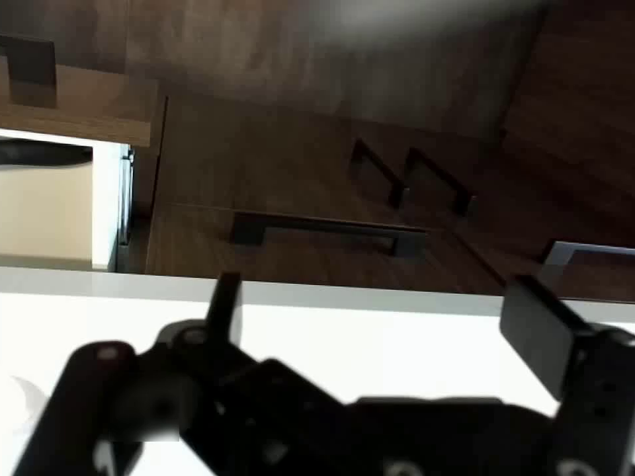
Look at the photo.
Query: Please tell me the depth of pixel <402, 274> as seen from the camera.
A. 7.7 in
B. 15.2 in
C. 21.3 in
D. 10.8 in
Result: C
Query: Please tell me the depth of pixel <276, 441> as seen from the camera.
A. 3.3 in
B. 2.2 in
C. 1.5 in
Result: A
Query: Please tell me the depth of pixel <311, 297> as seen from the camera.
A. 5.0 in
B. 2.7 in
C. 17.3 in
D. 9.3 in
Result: C
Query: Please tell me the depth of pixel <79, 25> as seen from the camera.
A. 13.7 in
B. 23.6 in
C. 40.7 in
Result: C
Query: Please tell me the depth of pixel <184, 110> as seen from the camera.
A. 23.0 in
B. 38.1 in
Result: B
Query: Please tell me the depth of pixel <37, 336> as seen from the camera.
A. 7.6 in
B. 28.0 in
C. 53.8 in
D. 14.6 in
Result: D
